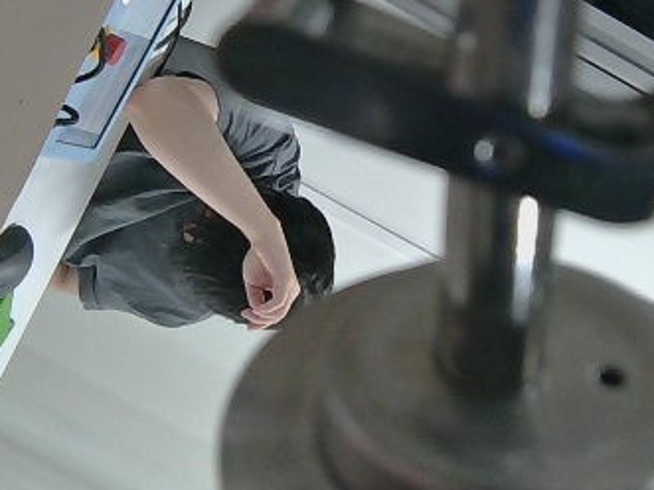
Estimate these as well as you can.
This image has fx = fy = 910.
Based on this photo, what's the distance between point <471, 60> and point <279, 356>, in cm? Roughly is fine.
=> about 7 cm
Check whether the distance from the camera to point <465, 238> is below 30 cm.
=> yep
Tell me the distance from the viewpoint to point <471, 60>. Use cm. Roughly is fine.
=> about 12 cm
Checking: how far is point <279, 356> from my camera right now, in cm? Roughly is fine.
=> about 16 cm
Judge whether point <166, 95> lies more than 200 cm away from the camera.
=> nope
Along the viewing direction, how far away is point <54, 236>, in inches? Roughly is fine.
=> about 50 in
